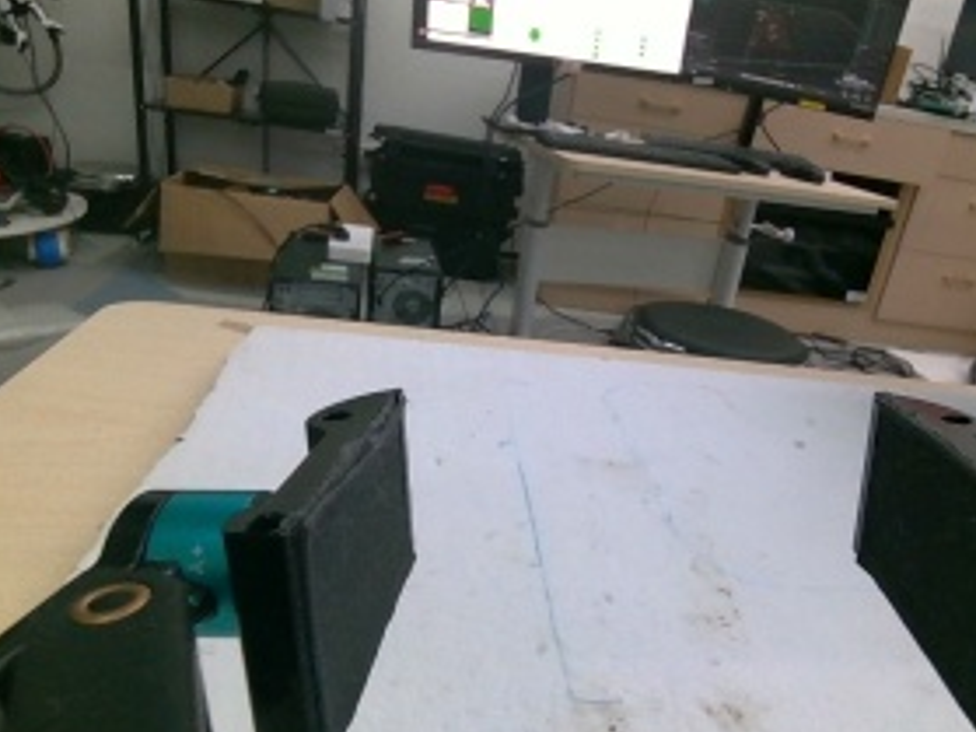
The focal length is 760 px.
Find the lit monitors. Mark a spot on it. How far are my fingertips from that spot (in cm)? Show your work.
Where the fingertips would meet: pixel (628, 460), depth ≈ 11.4 cm
Lit monitors: pixel (662, 26), depth ≈ 167.9 cm
Ahead = object depth − fingertip depth = 167.9 − 11.4 = 156.5 cm
Right of the fingertips ≈ 21.0 cm
Down from the fingertips ≈ -85.9 cm
Total distance = √(ahead² + right² + down²) = √(156.5² + 21.0² + (-85.9)²) = 179.8 cm
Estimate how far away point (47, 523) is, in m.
0.270
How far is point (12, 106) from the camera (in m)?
2.624
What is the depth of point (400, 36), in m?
2.813
